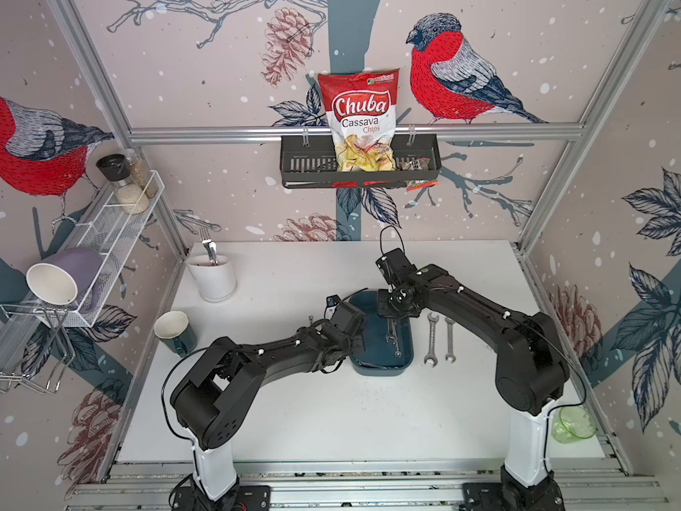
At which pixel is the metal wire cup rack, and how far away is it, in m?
(29, 346), 0.675 m
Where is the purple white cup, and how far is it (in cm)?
(60, 280), 62.0 cm
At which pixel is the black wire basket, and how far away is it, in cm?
(306, 161), 96.1 cm
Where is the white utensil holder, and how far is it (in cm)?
(216, 283), 102.9 cm
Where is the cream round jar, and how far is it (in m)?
(132, 198), 0.847 m
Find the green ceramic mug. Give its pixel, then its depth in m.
(172, 326), 0.950 m
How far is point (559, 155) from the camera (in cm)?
103.0
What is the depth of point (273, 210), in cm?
118.8
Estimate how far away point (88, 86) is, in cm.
83.1
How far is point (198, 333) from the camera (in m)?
1.017
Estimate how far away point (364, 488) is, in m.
0.780
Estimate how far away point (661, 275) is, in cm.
74.6
